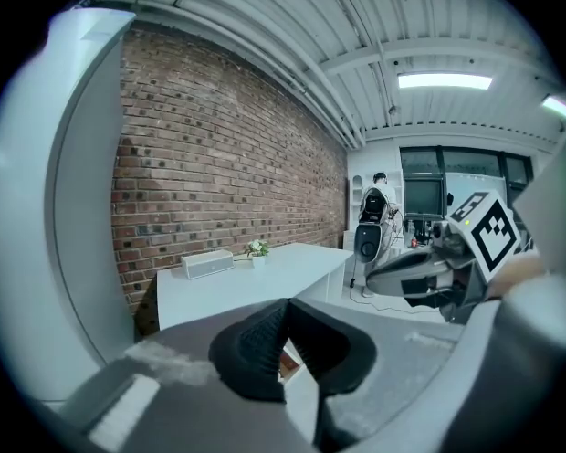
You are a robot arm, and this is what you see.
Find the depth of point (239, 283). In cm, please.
55.6 cm
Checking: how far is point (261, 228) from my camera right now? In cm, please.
112.4 cm
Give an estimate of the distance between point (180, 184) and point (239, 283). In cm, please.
63.0 cm
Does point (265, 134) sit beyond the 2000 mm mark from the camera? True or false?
false
